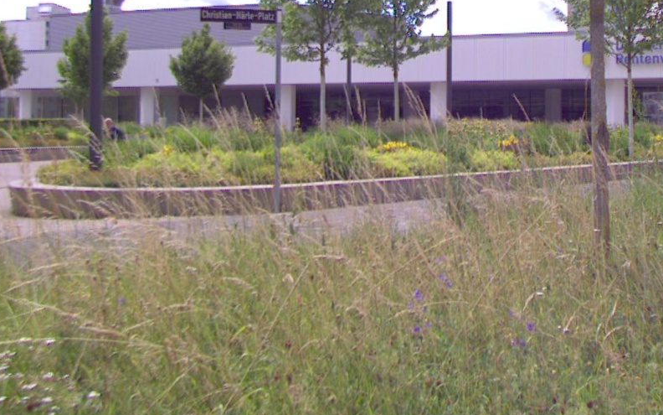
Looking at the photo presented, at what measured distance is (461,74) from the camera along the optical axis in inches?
1746

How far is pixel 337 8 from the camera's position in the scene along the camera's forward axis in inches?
803

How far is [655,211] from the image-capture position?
24.3 feet

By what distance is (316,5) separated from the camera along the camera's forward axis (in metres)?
20.2

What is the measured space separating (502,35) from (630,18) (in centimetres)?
2419

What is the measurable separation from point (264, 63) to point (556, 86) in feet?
60.2

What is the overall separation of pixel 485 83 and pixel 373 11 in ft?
89.2

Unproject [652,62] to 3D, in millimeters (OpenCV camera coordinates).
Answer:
(16218, -6947, 39885)

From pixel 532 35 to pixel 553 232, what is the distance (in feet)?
125

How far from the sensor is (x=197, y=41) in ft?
139

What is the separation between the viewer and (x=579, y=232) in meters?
6.78

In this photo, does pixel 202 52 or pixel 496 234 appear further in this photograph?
pixel 202 52

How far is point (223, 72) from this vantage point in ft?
141

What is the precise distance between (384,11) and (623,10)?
21.6ft

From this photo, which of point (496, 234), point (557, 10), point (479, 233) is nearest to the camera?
point (479, 233)

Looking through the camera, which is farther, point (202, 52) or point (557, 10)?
point (202, 52)

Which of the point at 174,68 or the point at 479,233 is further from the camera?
the point at 174,68

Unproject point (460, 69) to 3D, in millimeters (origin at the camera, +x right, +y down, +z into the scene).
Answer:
(7057, -7191, 44330)

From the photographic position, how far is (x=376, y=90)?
58.4 meters

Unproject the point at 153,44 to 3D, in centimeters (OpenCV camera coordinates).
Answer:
(-1092, -984, 5292)

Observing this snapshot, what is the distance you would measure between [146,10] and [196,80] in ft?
77.5

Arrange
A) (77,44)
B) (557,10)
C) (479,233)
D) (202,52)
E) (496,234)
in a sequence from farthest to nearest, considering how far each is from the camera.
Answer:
(202,52), (77,44), (557,10), (496,234), (479,233)

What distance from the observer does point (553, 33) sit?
41949mm
